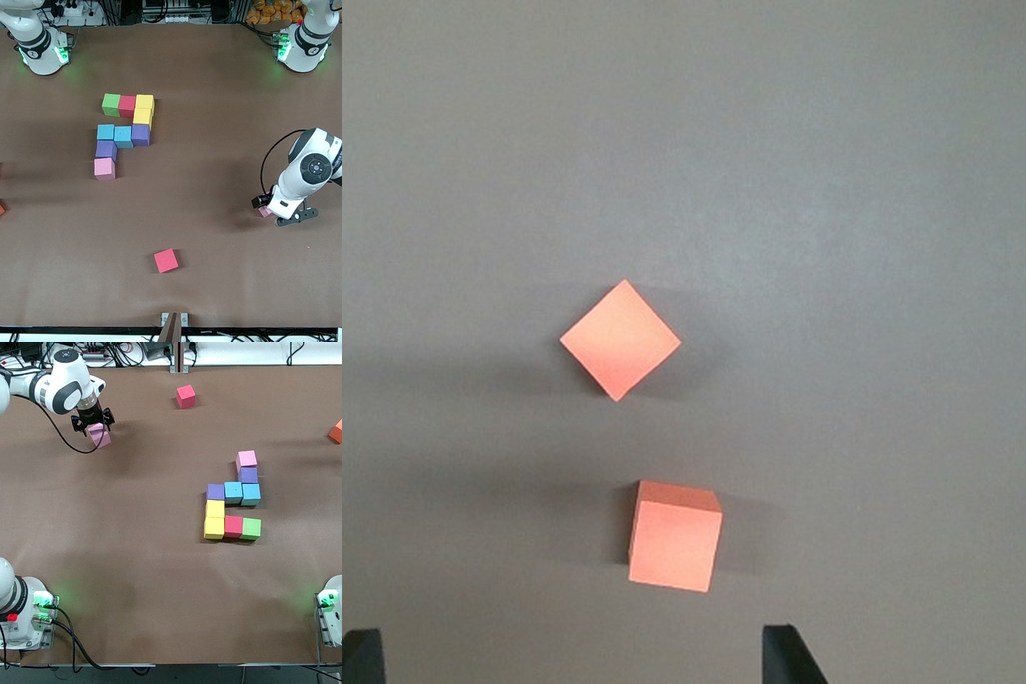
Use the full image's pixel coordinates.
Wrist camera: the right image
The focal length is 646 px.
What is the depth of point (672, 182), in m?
0.484
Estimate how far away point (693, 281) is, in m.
0.494
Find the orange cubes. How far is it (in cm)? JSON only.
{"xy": [675, 533], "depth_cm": 46.3}
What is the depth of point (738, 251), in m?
0.489
